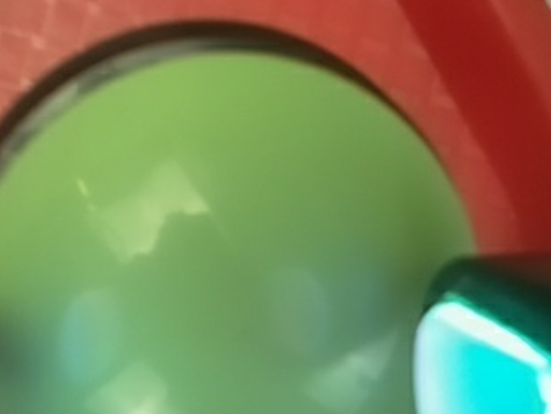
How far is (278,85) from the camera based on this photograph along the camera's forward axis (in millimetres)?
74

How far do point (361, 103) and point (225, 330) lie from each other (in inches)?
1.32

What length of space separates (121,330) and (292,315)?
0.83 inches

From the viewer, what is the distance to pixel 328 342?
7.8 centimetres

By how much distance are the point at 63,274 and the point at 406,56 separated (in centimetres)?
7.6

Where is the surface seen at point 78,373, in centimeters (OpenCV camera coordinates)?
(-2.4, 2.0, 7.1)

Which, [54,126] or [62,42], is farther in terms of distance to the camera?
[62,42]

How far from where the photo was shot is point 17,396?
0.234 feet

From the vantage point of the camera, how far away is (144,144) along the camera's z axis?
0.070 m

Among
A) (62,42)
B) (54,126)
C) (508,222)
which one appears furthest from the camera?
(508,222)

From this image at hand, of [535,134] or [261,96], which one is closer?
[261,96]

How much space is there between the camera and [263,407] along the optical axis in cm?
7.7

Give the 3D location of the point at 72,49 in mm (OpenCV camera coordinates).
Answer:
(-35, -27, 98)

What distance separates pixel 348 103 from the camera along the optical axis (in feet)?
0.254

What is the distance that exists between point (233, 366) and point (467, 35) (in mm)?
70

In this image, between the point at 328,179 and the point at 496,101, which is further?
the point at 496,101

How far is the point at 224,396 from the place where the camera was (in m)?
0.076

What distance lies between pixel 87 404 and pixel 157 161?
31mm

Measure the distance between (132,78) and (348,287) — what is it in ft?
0.124

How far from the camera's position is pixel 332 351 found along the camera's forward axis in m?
0.079

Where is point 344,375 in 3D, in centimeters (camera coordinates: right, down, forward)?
(0.9, 2.2, 8.0)

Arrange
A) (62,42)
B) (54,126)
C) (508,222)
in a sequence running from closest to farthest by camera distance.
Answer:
(54,126) → (62,42) → (508,222)

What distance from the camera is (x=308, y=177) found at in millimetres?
76
